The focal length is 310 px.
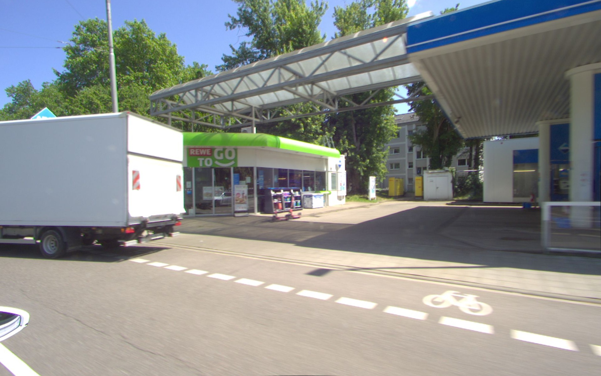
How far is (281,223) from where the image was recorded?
1336 cm

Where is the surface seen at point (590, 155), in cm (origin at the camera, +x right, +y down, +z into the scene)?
(845, -108, 897)

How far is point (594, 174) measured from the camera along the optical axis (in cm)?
896

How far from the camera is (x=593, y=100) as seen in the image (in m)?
8.88

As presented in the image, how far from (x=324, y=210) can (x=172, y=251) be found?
1153 cm

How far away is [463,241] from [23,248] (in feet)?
40.8

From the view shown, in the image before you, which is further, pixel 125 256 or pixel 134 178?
pixel 125 256

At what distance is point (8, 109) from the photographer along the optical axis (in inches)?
2021

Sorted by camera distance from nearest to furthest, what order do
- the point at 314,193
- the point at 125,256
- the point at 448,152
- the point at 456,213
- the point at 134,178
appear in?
the point at 134,178
the point at 125,256
the point at 456,213
the point at 314,193
the point at 448,152

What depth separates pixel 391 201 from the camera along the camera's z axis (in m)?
30.1

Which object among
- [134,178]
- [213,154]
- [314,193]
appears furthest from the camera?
[314,193]

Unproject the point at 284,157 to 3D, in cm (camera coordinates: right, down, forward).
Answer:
(-98, -207, 1804)

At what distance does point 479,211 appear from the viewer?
18284mm

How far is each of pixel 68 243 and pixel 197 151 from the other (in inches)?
333

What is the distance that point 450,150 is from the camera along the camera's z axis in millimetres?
32329

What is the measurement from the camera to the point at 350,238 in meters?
9.21

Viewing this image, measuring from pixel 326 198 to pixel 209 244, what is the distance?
14.2 meters

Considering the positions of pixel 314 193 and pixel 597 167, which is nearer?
pixel 597 167

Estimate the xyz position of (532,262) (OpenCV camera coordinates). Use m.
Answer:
(4.65, 1.32, 6.16)

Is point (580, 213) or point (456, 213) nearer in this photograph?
point (580, 213)

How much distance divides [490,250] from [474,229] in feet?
12.4

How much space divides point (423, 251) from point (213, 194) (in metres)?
11.2

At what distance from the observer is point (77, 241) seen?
25.2 feet
